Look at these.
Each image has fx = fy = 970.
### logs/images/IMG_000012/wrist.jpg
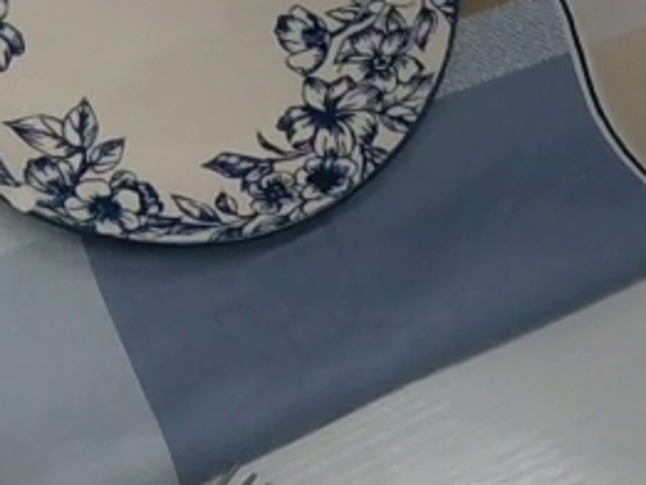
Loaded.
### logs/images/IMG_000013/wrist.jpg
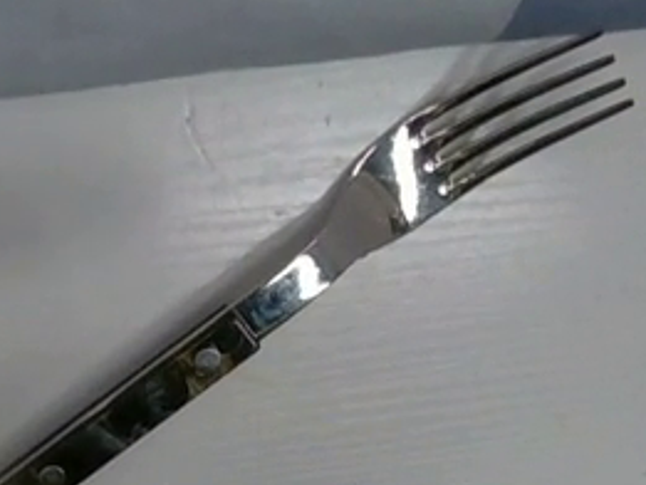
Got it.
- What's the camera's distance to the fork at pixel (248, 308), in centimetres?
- Approximately 22.6 cm.
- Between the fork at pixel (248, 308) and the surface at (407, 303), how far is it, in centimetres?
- Approximately 4.4 cm.
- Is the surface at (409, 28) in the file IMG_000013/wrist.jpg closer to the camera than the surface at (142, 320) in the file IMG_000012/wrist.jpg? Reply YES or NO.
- YES.
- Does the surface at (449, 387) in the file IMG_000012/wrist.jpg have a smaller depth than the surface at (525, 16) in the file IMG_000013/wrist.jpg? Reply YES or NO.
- NO.
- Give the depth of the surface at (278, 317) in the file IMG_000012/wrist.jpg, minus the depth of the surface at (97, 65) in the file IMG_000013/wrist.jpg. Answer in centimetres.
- 15.0 cm.
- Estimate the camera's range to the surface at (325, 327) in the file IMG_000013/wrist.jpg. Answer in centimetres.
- Approximately 24.2 cm.
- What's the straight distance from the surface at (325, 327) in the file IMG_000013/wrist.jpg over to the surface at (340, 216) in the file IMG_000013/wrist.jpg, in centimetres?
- Approximately 2.9 cm.
